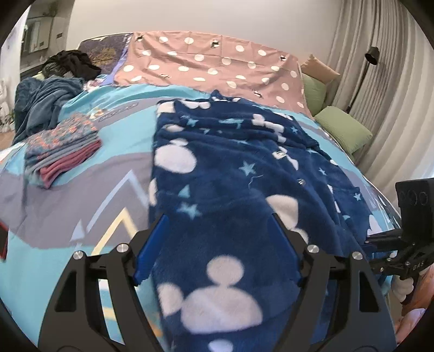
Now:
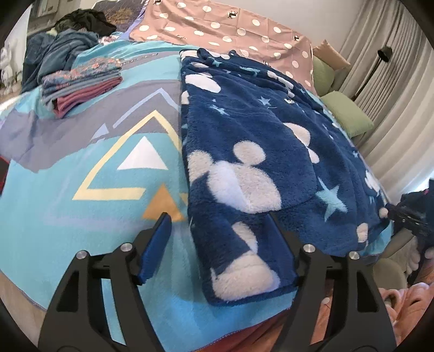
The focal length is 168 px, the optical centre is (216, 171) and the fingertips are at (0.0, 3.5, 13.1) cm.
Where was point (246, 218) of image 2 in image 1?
[225, 335]
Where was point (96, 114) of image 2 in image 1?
[74, 201]
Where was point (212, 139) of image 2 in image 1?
[181, 265]
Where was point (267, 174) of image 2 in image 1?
[247, 291]
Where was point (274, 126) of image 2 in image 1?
[255, 217]
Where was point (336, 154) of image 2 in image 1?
[328, 230]
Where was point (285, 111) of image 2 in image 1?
[271, 182]
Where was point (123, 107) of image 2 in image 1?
[96, 199]
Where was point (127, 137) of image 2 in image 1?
[100, 249]
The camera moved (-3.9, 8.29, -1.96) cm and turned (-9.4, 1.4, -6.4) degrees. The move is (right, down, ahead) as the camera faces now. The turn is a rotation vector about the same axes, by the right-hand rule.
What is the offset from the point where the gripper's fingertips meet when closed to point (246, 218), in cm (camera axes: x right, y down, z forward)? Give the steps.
Same point in image 1: (225, 335)
Lens distortion: too large to triangulate
Depth ≈ 11.6 cm
Right of the camera ≈ 2.1 cm
Down from the camera ≈ 3.4 cm
From the fingertips = (right, down, depth) - fingertips = (2.1, 3.4, 11.6) - (0.0, 3.5, 13.1) = (2.1, -0.1, -1.5) cm
Between the fingers? maybe
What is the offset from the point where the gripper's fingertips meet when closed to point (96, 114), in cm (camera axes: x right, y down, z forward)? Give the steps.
Same point in image 1: (74, 201)
Lens distortion: too large to triangulate
Depth ≈ 21.1 cm
Right of the camera ≈ -19.8 cm
Down from the camera ≈ -9.4 cm
From the fingertips = (right, down, depth) - fingertips = (-19.8, -9.4, 21.1) - (0.0, 3.5, 13.1) = (-19.8, -12.9, 8.0) cm
Between the fingers? no
